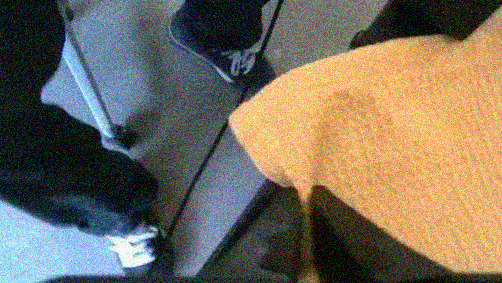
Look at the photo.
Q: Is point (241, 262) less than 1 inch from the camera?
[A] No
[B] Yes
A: [A] No
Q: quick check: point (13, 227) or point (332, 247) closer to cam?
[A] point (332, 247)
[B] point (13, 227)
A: [A] point (332, 247)
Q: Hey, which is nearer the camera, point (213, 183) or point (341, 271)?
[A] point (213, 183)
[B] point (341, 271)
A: [B] point (341, 271)
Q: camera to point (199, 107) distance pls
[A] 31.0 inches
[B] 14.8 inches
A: [A] 31.0 inches
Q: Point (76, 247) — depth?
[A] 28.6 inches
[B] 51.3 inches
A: [A] 28.6 inches
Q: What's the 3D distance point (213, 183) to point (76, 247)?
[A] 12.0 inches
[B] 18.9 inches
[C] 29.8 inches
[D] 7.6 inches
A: [A] 12.0 inches
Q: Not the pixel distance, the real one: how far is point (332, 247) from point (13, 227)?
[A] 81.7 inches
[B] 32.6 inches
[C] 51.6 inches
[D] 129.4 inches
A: [B] 32.6 inches
